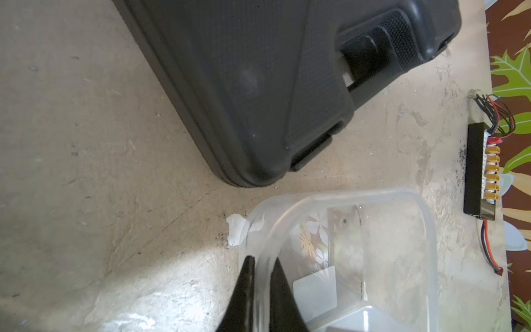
how far sideways is the black hard case at pixel (242,59) from the tool tip
(in cm)
Answer: left by 0.8
Estimate the vertical offset, in the gripper's frame, from the end-effector axis to the black hard case at pixel (242,59). (in cm)
Answer: up by 8.9
Which way is the small connector board at pixel (482,176), left or right of the gripper jaws?
Answer: right
